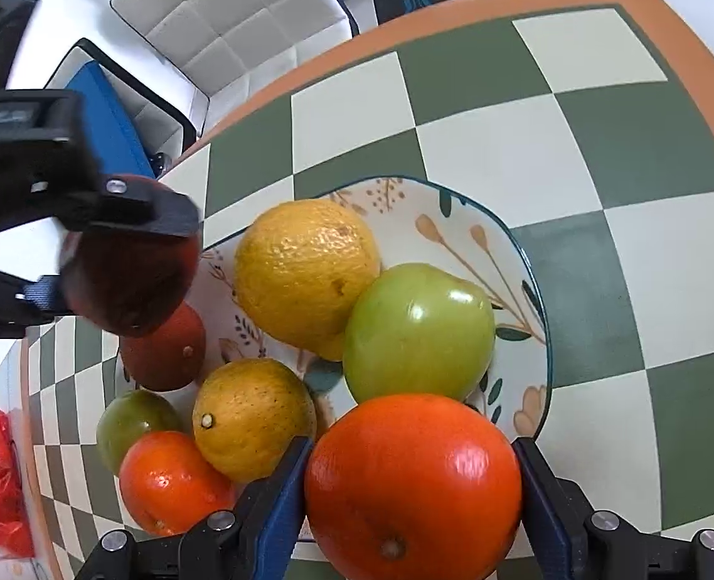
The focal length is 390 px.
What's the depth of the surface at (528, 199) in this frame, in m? 0.168
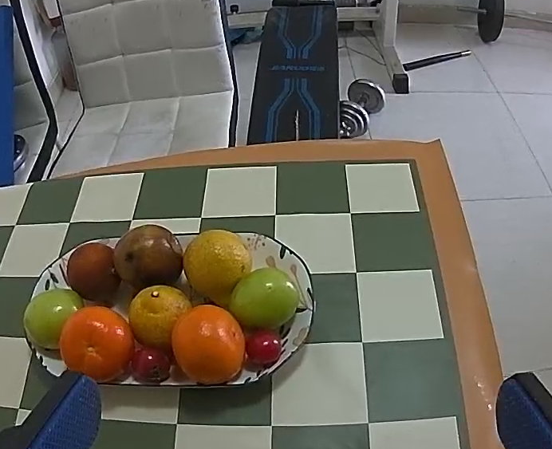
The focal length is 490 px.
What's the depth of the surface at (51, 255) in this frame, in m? 0.516
